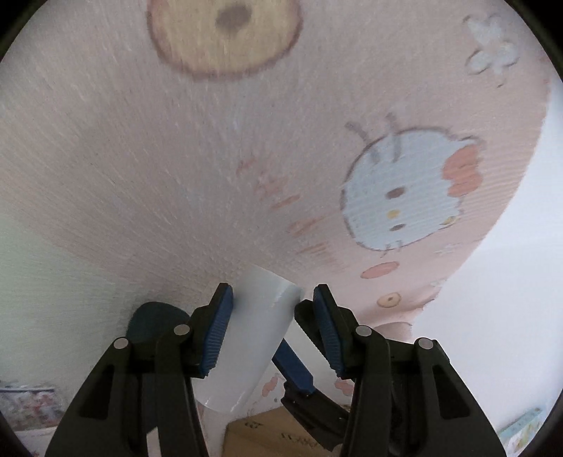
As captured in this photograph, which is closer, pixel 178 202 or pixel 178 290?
pixel 178 202

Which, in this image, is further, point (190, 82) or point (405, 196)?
point (405, 196)

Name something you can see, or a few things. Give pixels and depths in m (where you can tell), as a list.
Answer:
- cardboard box [267, 436]
- pink cartoon-printed cloth [176, 176]: 0.108 m

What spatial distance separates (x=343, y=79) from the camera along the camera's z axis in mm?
79

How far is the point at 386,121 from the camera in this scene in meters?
0.098

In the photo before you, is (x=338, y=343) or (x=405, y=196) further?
(x=405, y=196)

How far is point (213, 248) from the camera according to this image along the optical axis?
0.171 meters

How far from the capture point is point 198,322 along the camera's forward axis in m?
0.083

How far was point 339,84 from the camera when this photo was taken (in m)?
0.081

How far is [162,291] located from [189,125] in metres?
0.138

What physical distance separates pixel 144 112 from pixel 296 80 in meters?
0.071

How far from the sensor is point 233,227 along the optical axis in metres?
0.157

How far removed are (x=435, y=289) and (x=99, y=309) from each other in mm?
686

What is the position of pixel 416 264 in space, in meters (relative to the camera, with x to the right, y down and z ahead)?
(0.227, 0.049, 0.299)

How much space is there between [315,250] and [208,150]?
14.4cm

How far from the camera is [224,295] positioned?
0.341 ft

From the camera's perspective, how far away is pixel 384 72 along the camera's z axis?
7.3 cm

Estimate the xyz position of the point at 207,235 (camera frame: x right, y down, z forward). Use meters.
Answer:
(-0.052, 0.001, 0.156)
